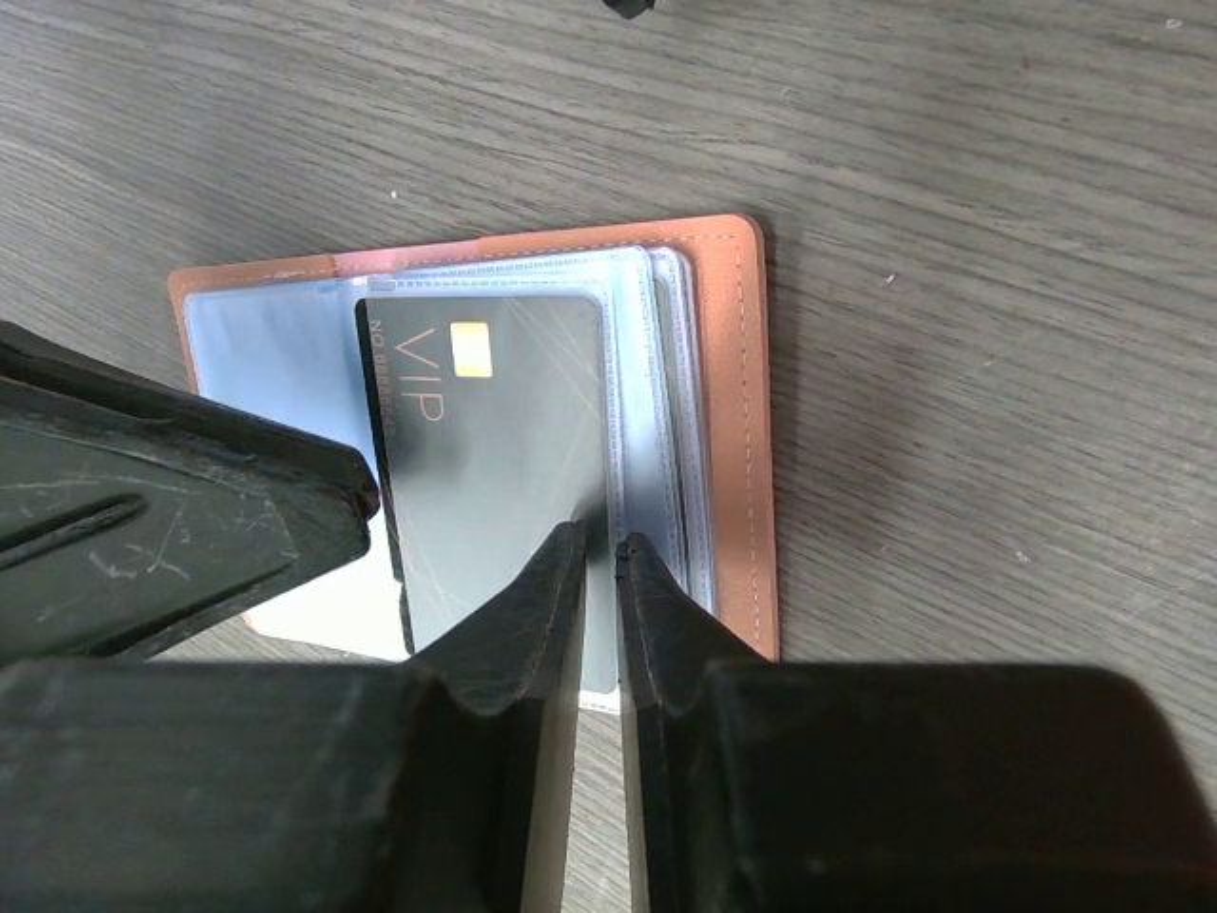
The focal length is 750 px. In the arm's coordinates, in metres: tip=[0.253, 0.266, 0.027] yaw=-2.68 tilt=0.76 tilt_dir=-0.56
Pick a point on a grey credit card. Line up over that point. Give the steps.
Grey credit card: at (483, 385)
Spot straight below the gripper: (598, 545)
Error right in the image ≈ -0.022 m
Error up in the image ≈ 0.031 m
Image right, in the arm's axes = (cos(yaw), sin(yaw)) = (cos(-2.68), sin(-2.68)) = (-0.895, -0.445)
Image up, in the arm's axes = (-sin(yaw), cos(yaw)) = (0.445, -0.895)
Move = error right × image right + error up × image up = -0.022 × (-0.895, -0.445) + 0.031 × (0.445, -0.895) = (0.033, -0.018) m
Goal = tip + move = (0.253, 0.266) + (0.033, -0.018) = (0.286, 0.248) m
Distance to move = √(0.033² + (-0.018)²) = 0.038 m
Lined up already (within 0.02 m)? 0.038 ≥ 0.02, so no
